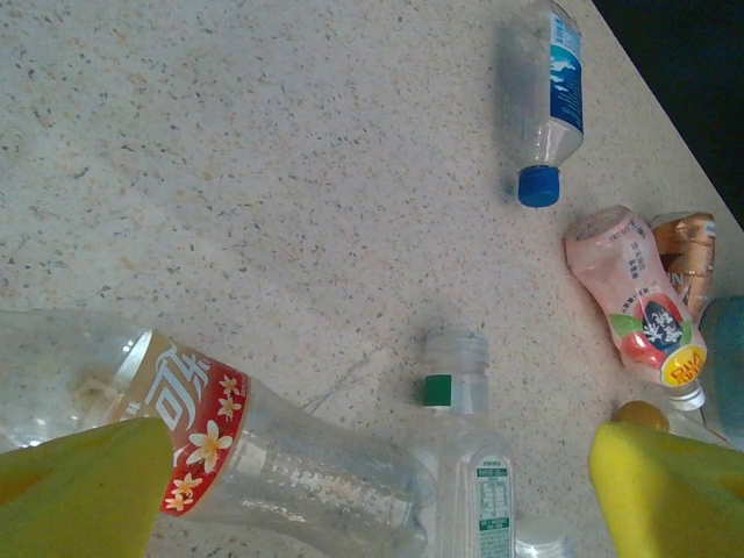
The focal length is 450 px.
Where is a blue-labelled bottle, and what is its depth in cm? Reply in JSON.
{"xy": [546, 105], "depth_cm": 33.3}
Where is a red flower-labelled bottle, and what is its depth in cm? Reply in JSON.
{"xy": [198, 443], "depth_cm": 16.3}
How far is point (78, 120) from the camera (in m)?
0.208
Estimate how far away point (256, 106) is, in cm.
25.8
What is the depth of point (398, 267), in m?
0.303
